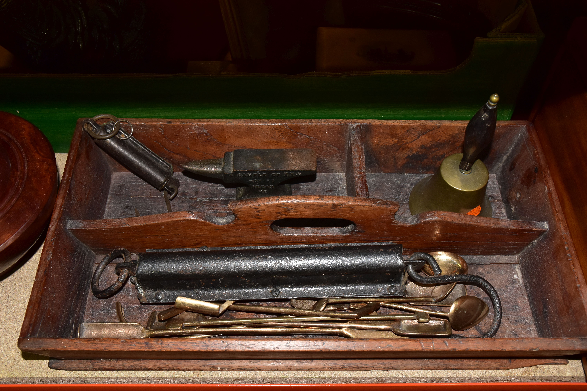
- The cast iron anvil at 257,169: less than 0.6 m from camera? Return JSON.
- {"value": true}
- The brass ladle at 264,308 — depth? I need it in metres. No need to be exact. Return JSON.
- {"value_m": 0.42}
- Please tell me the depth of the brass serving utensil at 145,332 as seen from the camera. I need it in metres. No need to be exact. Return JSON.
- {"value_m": 0.41}
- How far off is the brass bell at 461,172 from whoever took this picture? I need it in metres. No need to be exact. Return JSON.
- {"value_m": 0.42}
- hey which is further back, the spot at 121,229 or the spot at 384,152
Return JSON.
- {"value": "spot at 384,152"}
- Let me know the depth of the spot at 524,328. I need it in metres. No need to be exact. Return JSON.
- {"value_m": 0.43}
